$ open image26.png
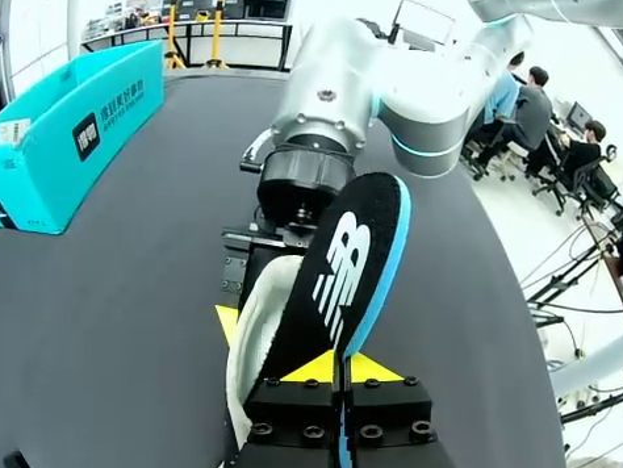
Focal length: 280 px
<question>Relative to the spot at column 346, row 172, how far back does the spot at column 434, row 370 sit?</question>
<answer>0.06 m</answer>
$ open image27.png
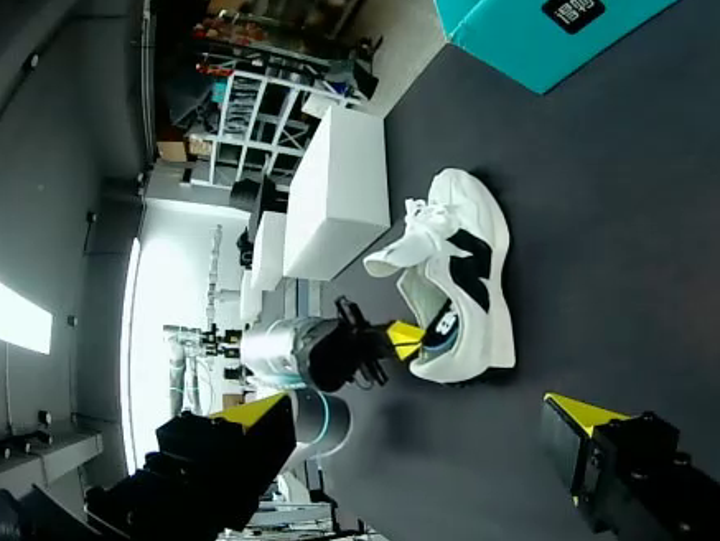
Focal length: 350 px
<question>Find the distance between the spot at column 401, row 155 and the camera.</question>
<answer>0.70 m</answer>
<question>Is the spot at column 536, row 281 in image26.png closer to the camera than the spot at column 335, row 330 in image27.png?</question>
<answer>no</answer>
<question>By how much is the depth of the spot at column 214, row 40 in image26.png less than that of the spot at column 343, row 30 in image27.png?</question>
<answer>2.99 m</answer>
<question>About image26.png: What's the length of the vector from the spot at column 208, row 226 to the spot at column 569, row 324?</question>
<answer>2.22 m</answer>
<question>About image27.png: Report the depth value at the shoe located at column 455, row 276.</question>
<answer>0.38 m</answer>
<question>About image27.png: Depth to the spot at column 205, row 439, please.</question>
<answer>0.07 m</answer>
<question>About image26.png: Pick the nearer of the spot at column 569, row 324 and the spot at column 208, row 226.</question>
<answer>the spot at column 208, row 226</answer>
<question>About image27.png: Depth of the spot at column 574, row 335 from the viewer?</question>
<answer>0.30 m</answer>
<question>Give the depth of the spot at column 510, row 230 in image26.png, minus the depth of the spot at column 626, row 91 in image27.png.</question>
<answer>1.49 m</answer>
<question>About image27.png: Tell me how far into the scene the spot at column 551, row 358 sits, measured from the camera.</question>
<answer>0.33 m</answer>
